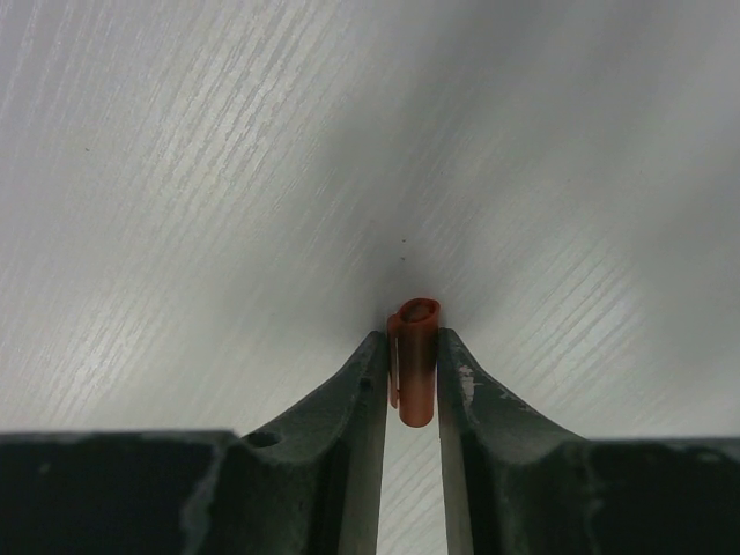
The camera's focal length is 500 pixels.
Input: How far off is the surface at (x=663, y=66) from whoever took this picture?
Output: 111 millimetres or so.
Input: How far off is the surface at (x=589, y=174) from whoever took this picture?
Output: 124 millimetres or so.
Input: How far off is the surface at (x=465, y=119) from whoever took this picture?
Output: 119 millimetres or so.
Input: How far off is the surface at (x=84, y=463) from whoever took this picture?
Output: 36 millimetres or so.
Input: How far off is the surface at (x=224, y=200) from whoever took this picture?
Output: 131 millimetres or so.
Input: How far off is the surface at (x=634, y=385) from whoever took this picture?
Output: 157 millimetres or so.
